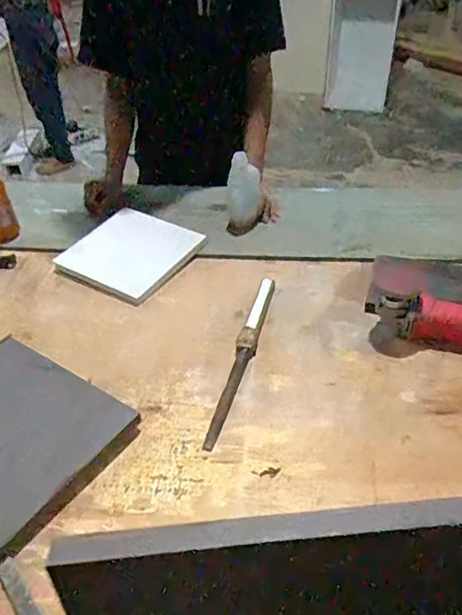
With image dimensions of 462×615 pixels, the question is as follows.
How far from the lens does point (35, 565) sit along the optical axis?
2.083 feet

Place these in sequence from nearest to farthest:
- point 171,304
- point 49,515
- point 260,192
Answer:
point 49,515 → point 171,304 → point 260,192

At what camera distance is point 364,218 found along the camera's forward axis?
4.001 feet

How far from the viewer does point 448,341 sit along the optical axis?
886mm

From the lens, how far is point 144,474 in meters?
0.726

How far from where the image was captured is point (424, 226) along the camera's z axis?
120.3 cm

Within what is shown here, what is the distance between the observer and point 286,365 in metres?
0.866

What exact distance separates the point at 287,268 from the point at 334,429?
40.6 centimetres

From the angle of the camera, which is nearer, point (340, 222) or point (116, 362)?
point (116, 362)

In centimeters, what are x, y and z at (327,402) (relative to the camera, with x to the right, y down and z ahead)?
(14.9, 14.7, 80.1)

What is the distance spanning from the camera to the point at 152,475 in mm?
725

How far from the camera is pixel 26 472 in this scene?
749mm

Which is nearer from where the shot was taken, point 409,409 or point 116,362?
point 409,409

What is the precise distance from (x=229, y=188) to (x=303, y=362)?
532 millimetres

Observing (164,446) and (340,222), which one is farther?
(340,222)

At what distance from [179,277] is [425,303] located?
46.6cm

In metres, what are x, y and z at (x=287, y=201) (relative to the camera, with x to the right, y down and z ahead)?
(0.128, -0.238, 1.203)

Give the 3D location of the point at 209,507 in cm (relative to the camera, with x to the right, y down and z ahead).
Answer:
(-2.8, 26.9, 68.6)

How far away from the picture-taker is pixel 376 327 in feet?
3.006

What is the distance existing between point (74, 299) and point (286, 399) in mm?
479

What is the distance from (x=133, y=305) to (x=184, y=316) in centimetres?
10.5

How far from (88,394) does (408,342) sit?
1.779 ft

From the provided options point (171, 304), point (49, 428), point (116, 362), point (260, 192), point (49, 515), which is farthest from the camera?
point (260, 192)
